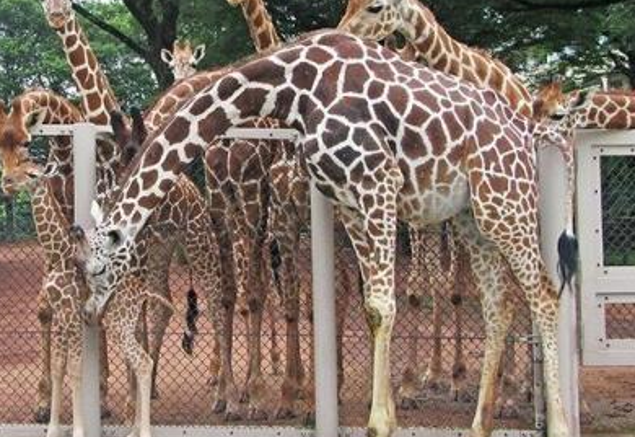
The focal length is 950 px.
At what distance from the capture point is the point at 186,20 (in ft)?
74.6

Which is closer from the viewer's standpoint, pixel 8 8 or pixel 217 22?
pixel 217 22

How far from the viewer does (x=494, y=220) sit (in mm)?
5856

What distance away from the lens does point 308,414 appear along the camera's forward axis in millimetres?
7278

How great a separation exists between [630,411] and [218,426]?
3285mm

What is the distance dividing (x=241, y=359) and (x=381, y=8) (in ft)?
13.8

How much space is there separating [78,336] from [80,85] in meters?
2.24

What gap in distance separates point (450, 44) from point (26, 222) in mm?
3491

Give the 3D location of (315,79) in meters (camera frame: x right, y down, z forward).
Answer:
(-0.02, -0.86, 5.89)

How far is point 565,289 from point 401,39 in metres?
3.01

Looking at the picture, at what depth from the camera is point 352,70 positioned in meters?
5.92

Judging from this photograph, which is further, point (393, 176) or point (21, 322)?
point (21, 322)

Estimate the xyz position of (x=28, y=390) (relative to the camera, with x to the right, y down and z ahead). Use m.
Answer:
(-2.54, 1.51, 8.51)

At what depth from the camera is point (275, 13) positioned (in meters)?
18.7

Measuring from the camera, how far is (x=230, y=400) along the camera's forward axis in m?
7.37

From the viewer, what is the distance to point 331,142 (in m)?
5.69

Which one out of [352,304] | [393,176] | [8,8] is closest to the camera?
[393,176]

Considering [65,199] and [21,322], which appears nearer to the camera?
[65,199]

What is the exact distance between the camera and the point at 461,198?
598 cm

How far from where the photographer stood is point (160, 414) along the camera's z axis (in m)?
7.50

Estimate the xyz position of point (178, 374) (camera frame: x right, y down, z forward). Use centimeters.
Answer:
(-135, 150, 933)

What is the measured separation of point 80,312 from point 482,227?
2.65 m

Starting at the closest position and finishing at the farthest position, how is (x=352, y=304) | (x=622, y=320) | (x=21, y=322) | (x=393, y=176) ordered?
1. (x=393, y=176)
2. (x=622, y=320)
3. (x=352, y=304)
4. (x=21, y=322)
